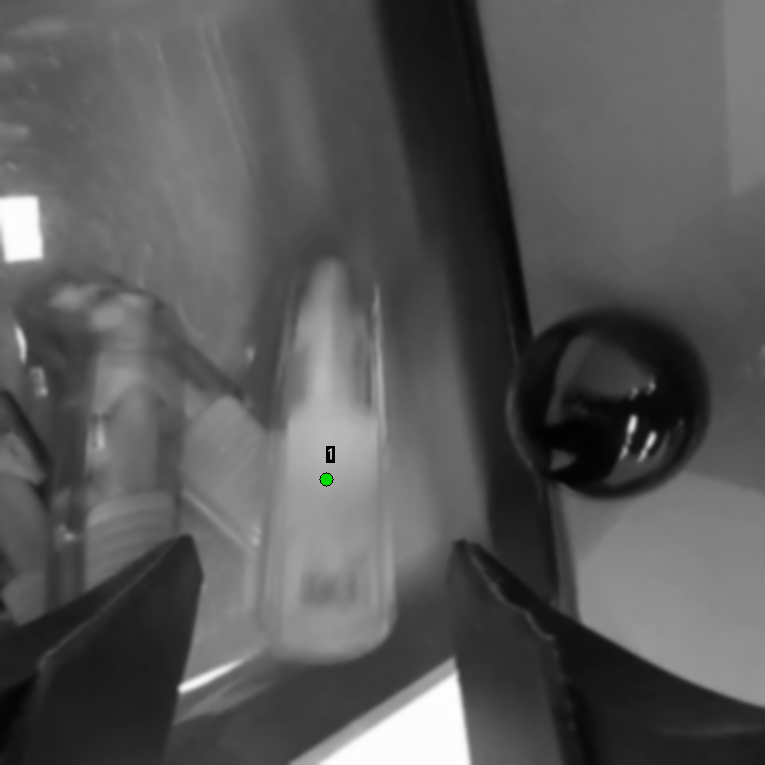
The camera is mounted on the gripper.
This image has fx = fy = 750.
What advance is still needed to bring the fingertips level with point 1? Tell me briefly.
Approximately 0.008 meters.
